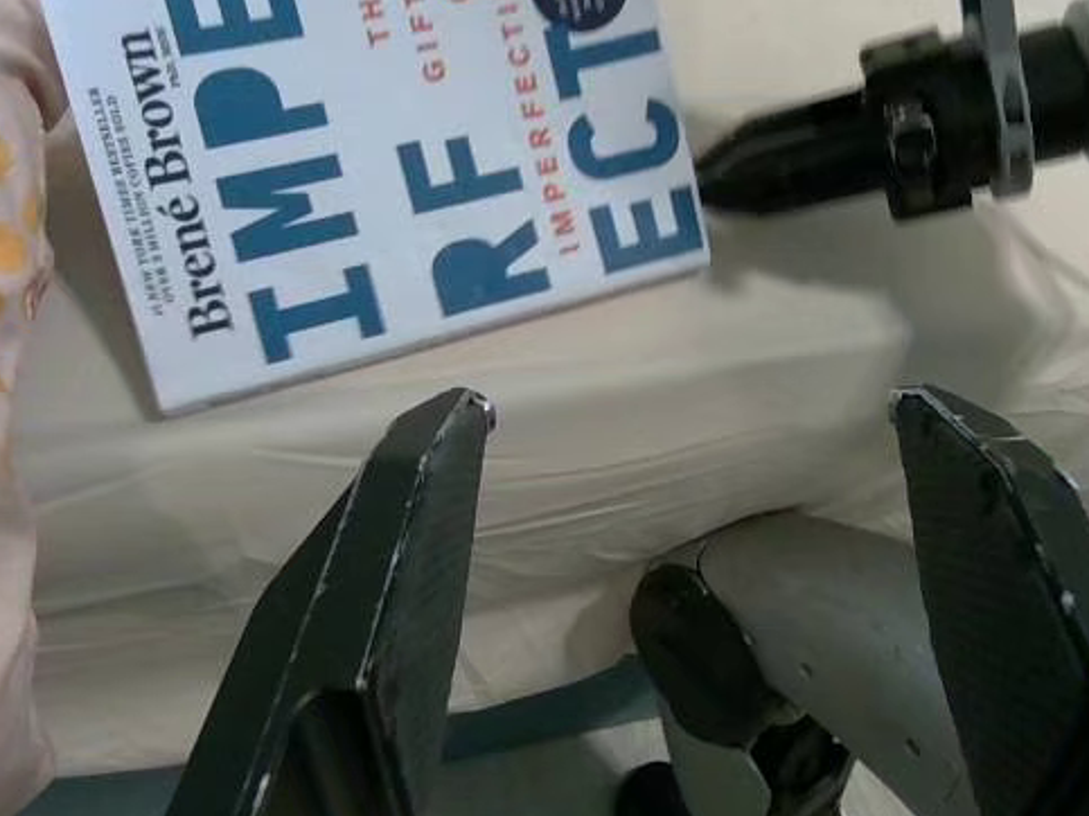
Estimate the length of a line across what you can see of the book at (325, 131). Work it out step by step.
Real span ~ 19.9 cm
Opposite edges: (97, 192), (661, 42)
Apparent span = sqrt((661 - 97)**2 + (192 - 42)**2) = 584 px
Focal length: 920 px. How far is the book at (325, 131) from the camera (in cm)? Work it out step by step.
Distance from the camera = focal length * real span / apparent span = 920 * 19.9 / 584 = 31.3 cm
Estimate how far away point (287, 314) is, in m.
0.30
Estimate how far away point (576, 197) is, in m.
0.34
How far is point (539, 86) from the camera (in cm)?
33.3
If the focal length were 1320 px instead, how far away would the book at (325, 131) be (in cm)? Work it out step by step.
Distance from the camera = focal length * real span / apparent span = 1320 * 19.9 / 584 = 45.0 cm
